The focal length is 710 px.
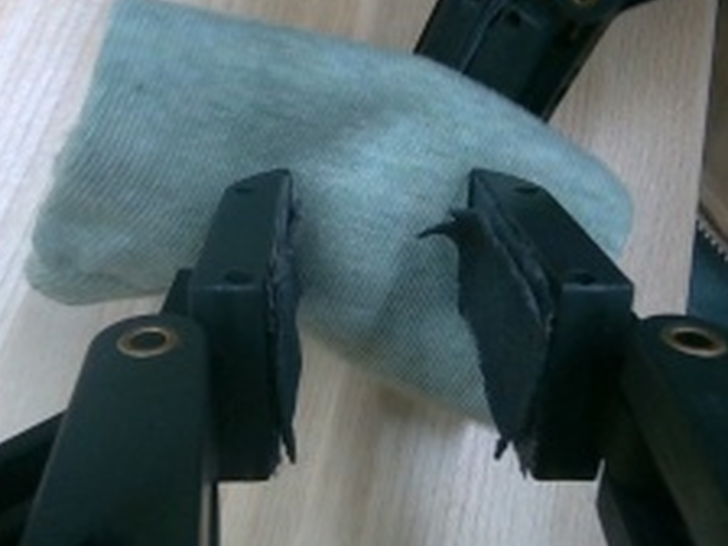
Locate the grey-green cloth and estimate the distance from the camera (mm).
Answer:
[326,199], 90 mm

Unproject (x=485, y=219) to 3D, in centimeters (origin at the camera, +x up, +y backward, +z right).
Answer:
(0.6, -8.5, 1.4)

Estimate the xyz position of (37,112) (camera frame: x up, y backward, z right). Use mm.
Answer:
(34, -144, -69)

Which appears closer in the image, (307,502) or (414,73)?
(414,73)

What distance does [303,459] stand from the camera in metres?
0.136

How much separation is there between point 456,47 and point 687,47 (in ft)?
0.263

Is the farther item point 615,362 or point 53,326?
point 53,326

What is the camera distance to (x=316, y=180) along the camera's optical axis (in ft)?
0.294

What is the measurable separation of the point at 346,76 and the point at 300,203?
0.67 inches

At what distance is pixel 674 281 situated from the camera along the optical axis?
152 mm

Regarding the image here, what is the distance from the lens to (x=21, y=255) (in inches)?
5.42

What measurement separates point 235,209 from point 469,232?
0.029 meters

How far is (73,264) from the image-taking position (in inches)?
3.84

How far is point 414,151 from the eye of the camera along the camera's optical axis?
88mm

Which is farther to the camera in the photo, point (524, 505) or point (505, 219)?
point (524, 505)

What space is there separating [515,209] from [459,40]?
43 millimetres

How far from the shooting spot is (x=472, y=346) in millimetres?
98

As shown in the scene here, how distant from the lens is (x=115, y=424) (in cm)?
6.0
